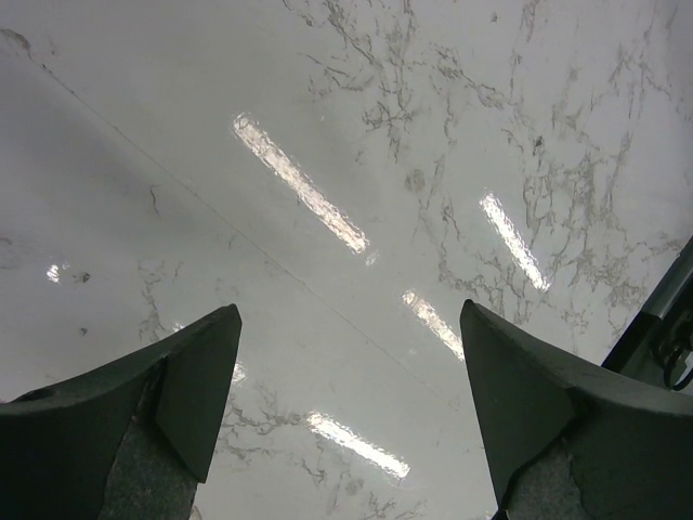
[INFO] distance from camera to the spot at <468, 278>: 269 millimetres
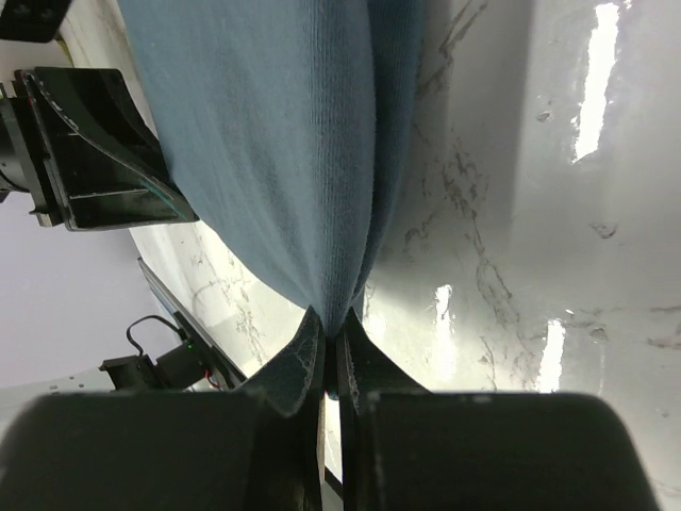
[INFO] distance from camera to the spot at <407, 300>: 164 millimetres
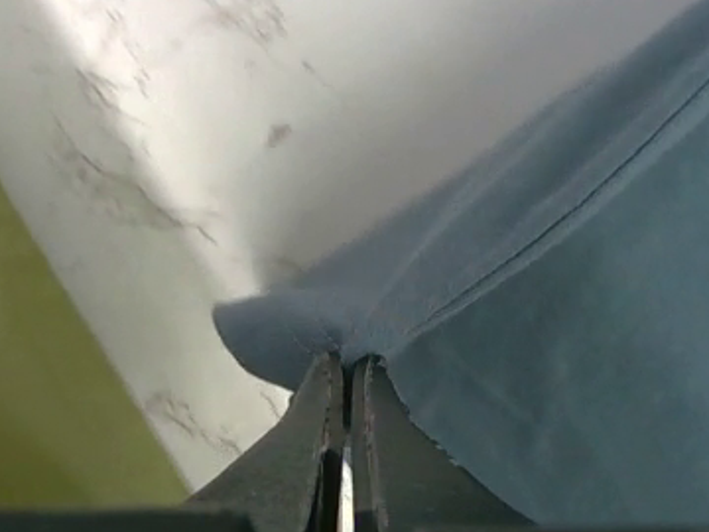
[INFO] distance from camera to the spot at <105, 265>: 297 millimetres
